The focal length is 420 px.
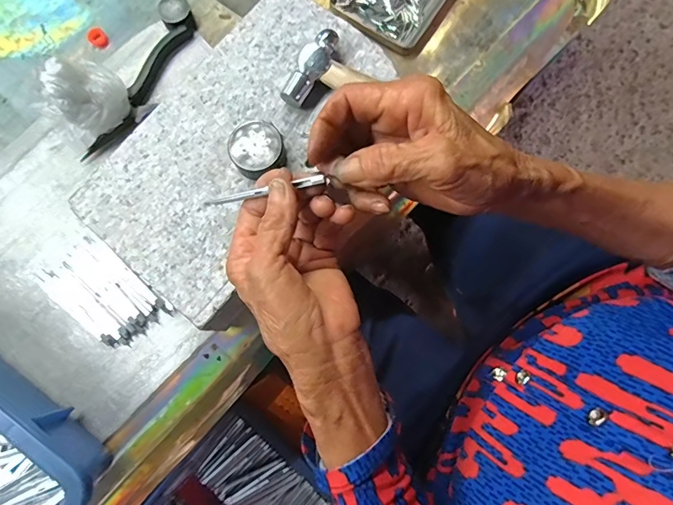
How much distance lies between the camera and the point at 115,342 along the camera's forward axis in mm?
364

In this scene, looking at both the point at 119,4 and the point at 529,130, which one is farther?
the point at 529,130

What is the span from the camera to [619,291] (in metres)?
0.375

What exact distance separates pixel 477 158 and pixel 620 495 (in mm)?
176

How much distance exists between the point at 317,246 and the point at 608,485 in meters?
0.200

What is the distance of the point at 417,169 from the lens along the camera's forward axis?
0.210 meters

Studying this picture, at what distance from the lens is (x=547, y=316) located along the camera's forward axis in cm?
36.9

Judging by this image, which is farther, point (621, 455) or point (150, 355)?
point (150, 355)

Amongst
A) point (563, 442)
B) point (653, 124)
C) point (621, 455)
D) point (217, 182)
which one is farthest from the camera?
point (653, 124)

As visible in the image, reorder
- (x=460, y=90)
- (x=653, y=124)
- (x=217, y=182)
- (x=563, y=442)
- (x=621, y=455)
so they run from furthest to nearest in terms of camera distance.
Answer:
(x=653, y=124)
(x=460, y=90)
(x=217, y=182)
(x=563, y=442)
(x=621, y=455)

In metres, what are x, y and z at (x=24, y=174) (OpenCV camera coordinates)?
(-0.293, -0.073, 0.393)

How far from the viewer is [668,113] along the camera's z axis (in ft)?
3.141

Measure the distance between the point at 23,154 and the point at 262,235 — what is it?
31.9 centimetres

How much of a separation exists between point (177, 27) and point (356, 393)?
38.3 cm

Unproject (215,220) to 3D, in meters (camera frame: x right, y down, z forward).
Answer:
(-0.087, -0.023, 0.303)

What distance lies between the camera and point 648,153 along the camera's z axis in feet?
3.076

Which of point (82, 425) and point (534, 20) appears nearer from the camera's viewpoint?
point (82, 425)

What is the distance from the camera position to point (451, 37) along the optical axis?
40.9cm

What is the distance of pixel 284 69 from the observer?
0.322 meters

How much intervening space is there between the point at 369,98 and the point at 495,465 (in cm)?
24.5

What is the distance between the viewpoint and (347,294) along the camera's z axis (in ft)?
0.808

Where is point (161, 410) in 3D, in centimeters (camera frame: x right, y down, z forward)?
(-15.2, 13.7, 36.3)

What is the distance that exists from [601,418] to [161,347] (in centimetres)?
32.9
